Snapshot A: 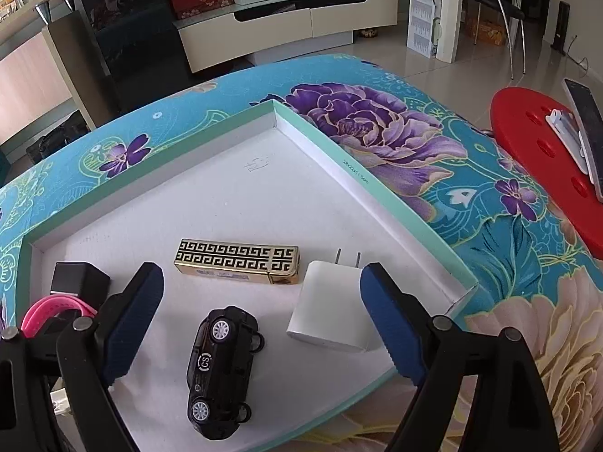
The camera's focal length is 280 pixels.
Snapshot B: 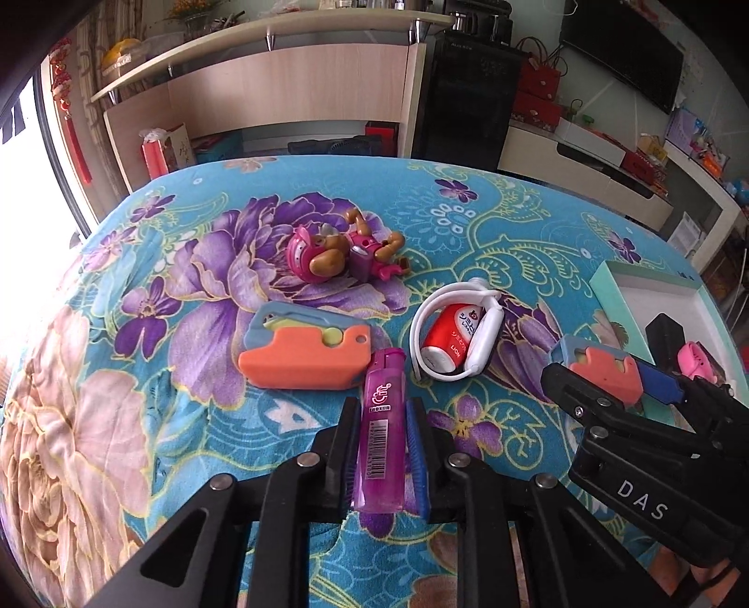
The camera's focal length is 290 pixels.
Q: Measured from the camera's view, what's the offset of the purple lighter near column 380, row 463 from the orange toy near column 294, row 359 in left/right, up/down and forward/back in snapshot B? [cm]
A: right by 4.3 centimetres, down by 3.5 centimetres, back by 3.9 centimetres
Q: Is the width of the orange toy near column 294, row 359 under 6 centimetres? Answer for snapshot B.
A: yes
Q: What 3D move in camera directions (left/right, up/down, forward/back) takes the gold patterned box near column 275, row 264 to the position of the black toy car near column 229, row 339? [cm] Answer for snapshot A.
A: left by 2.4 centimetres, down by 2.8 centimetres, back by 4.0 centimetres
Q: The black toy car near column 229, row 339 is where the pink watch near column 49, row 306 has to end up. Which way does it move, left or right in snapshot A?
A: right
